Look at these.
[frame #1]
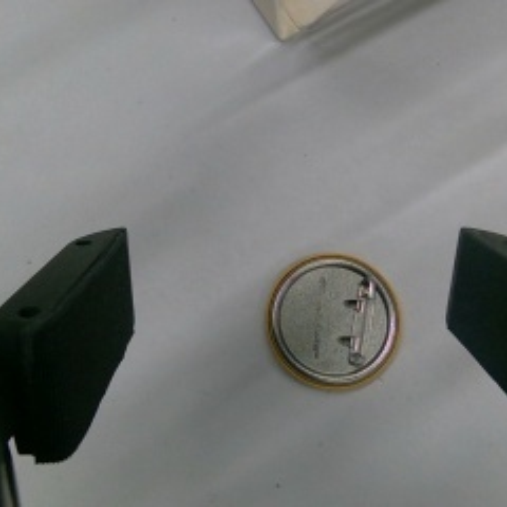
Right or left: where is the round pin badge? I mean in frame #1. right
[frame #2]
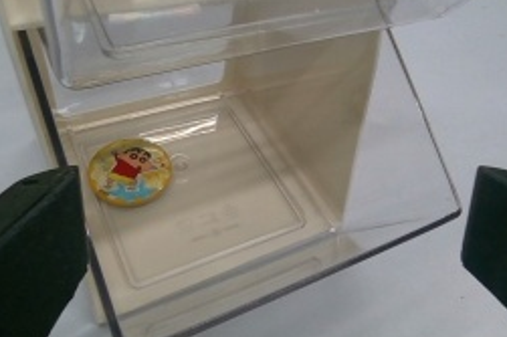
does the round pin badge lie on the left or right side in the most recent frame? left
